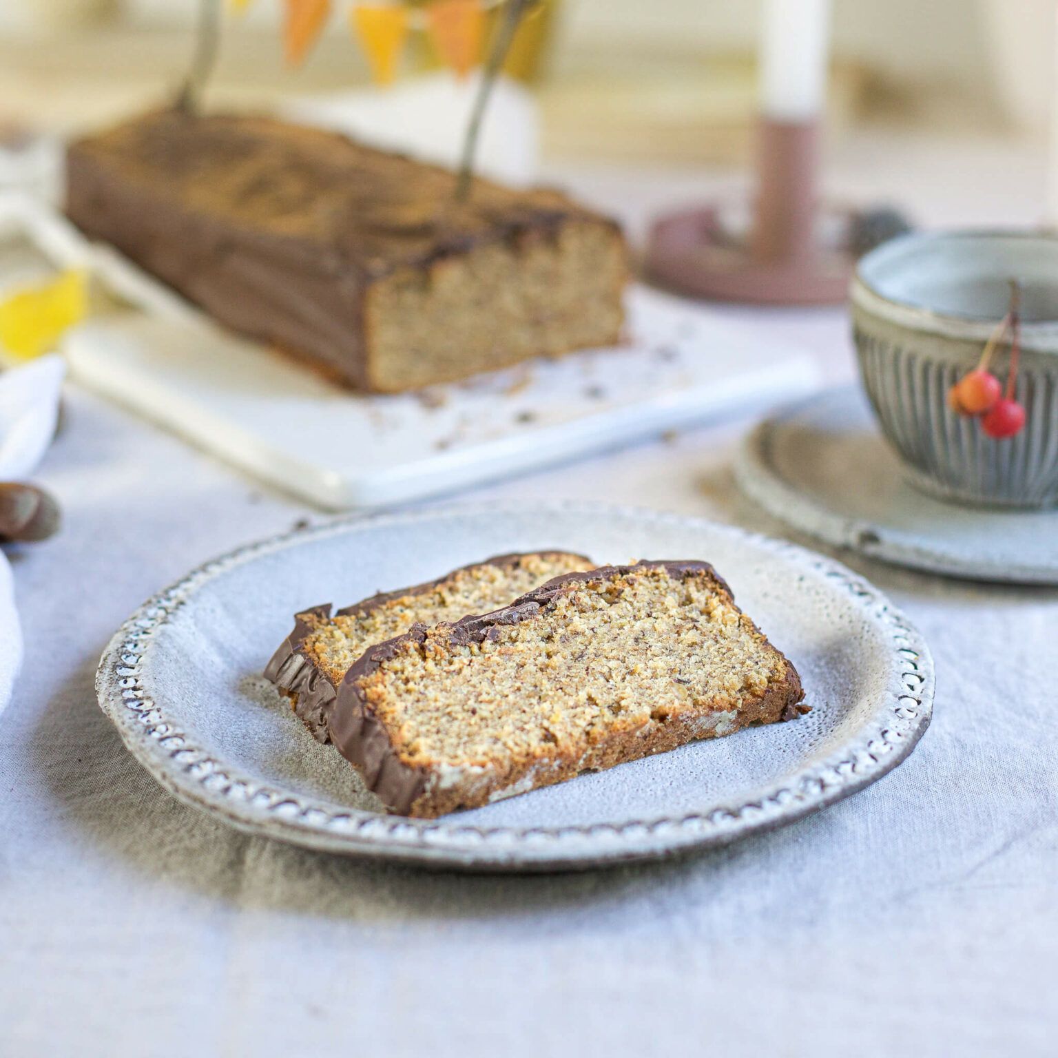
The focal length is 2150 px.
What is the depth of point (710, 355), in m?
0.856
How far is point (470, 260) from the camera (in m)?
0.821
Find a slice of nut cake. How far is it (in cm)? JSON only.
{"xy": [558, 685], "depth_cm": 55.4}
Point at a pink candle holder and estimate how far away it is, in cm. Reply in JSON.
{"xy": [771, 239], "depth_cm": 98.5}
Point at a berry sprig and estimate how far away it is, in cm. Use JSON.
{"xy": [988, 385], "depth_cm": 64.8}
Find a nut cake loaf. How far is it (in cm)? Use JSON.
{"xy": [349, 246], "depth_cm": 81.1}
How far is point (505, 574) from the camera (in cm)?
61.0
